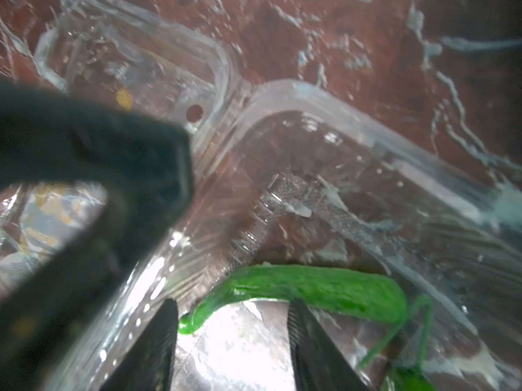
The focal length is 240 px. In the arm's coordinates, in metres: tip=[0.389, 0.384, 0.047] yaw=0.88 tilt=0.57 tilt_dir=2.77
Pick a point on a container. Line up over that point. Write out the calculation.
Container: pixel (319, 189)
Spot straight below the gripper: (241, 288)
Offset right in the image: about 0.038 m
Offset up in the image: about 0.045 m
Image right, in the arm's axes = (cos(yaw), sin(yaw)) = (cos(0.88), sin(0.88)) = (0.637, 0.771)
Image up, in the arm's axes = (-sin(yaw), cos(yaw)) = (-0.771, 0.637)
Move = offset right * image right + offset up * image up = 0.038 * (0.637, 0.771) + 0.045 * (-0.771, 0.637) = (-0.010, 0.058) m
Target = tip + move = (0.389, 0.384) + (-0.010, 0.058) = (0.379, 0.442) m
Distance to move = sqrt((-0.010)^2 + 0.058^2) = 0.059 m
Lined up to begin with (within 0.02 m)? 0.059 >= 0.02, so no
